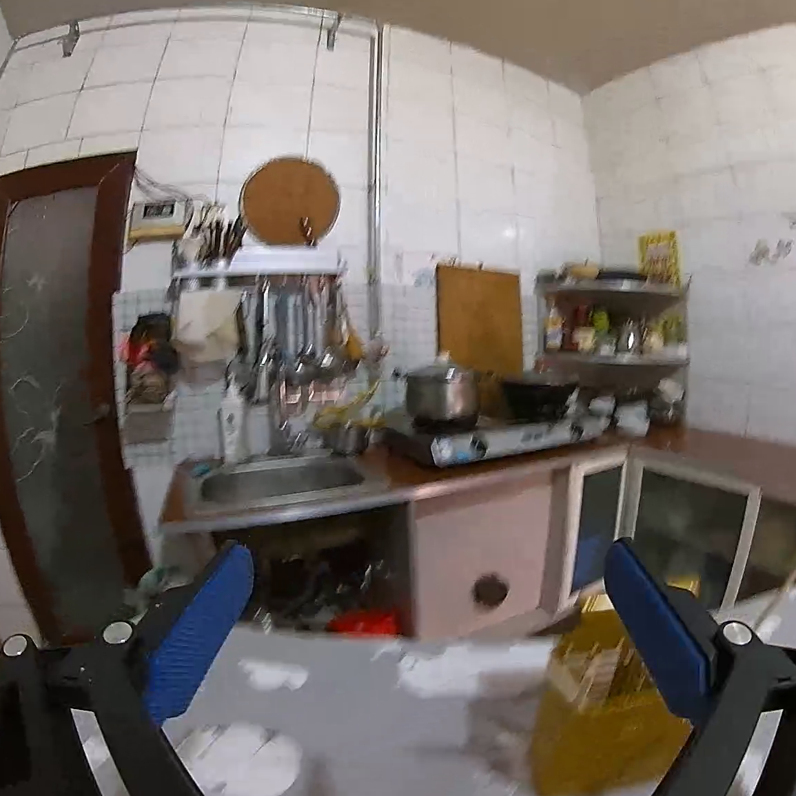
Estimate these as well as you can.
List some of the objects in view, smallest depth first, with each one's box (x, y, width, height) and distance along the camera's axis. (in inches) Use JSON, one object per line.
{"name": "stainless steel sink", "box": [194, 456, 181, 55], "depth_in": 41.9}
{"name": "gas stove", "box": [384, 412, 224, 55], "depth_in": 47.9}
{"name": "round wooden board", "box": [239, 156, 101, 89], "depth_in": 49.8}
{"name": "silver cooking pot", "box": [405, 354, 74, 73], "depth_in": 50.0}
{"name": "white plastic bottle", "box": [218, 376, 32, 87], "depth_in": 50.0}
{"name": "black wok", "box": [501, 371, 77, 51], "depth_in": 57.4}
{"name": "corner shelf", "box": [538, 351, 151, 17], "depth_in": 64.6}
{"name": "wooden cutting board", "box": [436, 265, 87, 110], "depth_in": 67.4}
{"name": "corner shelf", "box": [536, 278, 152, 36], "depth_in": 68.5}

